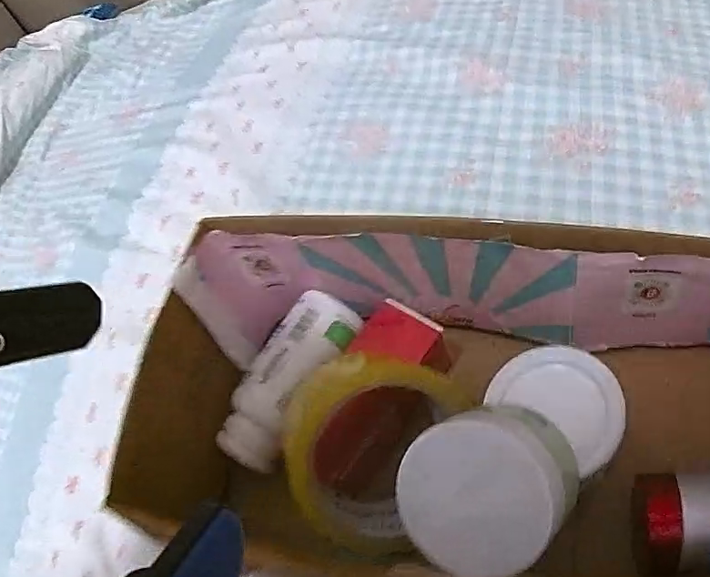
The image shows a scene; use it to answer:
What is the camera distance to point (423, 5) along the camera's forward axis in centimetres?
54.1

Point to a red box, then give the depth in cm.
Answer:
(400,332), 30.3 cm

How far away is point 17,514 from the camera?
0.375 m

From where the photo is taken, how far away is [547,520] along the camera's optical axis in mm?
186

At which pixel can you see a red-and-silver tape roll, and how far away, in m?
(675,519), 0.196 m

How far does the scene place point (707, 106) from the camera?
1.186 ft

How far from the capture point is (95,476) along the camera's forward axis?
0.368 metres

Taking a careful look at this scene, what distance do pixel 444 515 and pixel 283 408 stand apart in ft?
0.392

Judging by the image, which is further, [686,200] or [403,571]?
[686,200]

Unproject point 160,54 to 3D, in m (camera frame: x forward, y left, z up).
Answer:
(0.684, 0.276, 0.318)

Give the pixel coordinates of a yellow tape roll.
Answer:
(337, 441)

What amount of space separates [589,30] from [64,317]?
0.490 metres

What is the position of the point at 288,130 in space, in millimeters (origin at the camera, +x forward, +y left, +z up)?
(490, 64, 142)

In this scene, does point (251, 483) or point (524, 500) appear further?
point (251, 483)

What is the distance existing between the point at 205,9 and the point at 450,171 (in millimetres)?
533

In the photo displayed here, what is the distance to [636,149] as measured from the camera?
14.17 inches

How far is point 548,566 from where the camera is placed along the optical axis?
0.242m

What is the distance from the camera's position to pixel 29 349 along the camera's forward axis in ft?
0.408

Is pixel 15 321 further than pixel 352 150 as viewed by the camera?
No

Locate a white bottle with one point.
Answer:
[278,369]

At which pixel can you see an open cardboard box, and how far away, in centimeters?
[173, 369], 29.5 centimeters

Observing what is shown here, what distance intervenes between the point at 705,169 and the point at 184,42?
0.639m
